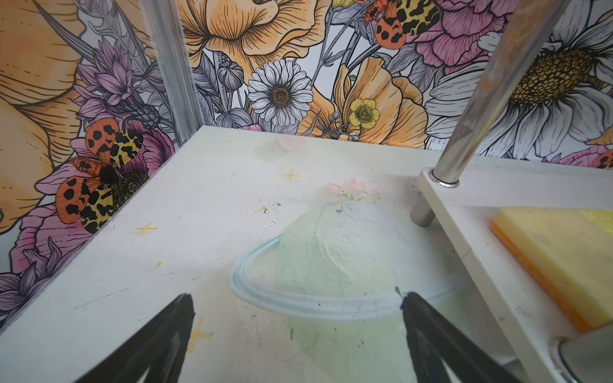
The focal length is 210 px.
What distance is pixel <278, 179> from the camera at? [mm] Roughly 336 mm from the viewpoint.
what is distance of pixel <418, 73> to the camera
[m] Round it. Depth: 0.37 m.
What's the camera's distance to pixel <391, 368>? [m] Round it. About 0.17 m from the camera.
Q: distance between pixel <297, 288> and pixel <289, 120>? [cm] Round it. Close to 33 cm.
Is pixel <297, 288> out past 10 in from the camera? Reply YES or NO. NO
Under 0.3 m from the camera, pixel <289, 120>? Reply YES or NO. NO
